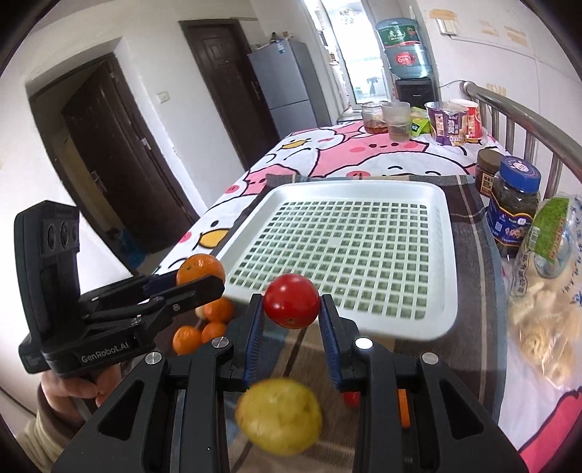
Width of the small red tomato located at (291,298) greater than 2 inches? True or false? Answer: False.
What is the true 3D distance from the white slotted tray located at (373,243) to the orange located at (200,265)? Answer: Approximately 8.7 inches.
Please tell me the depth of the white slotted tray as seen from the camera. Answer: Approximately 11.3 inches.
